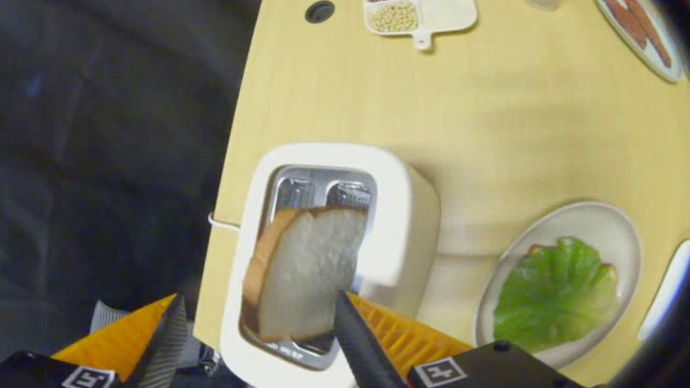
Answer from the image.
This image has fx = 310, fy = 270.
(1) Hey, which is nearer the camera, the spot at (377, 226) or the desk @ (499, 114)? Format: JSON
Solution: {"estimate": "spot at (377, 226)"}
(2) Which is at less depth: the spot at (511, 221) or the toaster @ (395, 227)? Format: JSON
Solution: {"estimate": "toaster @ (395, 227)"}
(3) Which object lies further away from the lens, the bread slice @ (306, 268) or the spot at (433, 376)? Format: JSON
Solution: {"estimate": "bread slice @ (306, 268)"}
